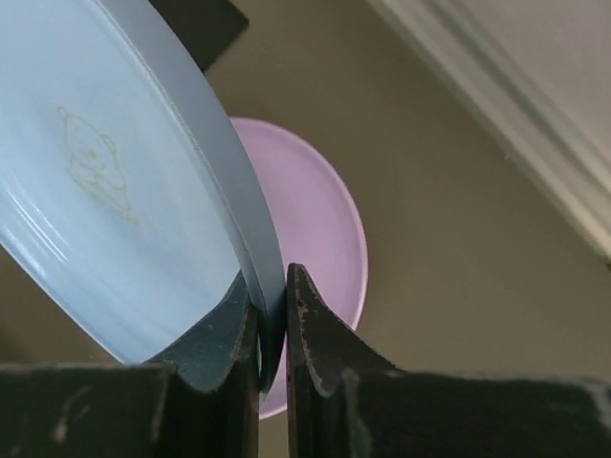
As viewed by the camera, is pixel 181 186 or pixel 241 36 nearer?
pixel 181 186

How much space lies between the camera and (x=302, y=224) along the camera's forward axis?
334 mm

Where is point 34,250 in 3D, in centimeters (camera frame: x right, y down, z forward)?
(-12.9, 1.0, 22.2)

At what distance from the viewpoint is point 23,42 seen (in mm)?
148

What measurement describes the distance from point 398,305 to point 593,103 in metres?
0.176

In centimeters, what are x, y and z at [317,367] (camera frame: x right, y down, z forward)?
(0.2, 2.1, 7.4)

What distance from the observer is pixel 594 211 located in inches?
12.25

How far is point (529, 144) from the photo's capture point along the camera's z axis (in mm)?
319

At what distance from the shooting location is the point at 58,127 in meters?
0.177

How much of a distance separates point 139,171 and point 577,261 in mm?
278

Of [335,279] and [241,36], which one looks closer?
[335,279]

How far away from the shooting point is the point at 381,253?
336 millimetres

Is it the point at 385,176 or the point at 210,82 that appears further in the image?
the point at 210,82

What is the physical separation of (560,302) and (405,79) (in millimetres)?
180

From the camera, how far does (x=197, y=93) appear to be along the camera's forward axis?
0.093 metres

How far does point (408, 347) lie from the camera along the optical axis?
1.085 feet

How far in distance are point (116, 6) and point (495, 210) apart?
288mm

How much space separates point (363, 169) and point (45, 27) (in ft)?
0.778

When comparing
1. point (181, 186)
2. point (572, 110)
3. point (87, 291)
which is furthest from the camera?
point (572, 110)

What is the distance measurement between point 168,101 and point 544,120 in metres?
0.301

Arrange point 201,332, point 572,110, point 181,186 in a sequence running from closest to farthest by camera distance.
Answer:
1. point 201,332
2. point 181,186
3. point 572,110

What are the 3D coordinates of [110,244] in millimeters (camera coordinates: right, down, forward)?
(-87, 7, 211)

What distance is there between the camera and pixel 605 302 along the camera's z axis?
30.8 cm
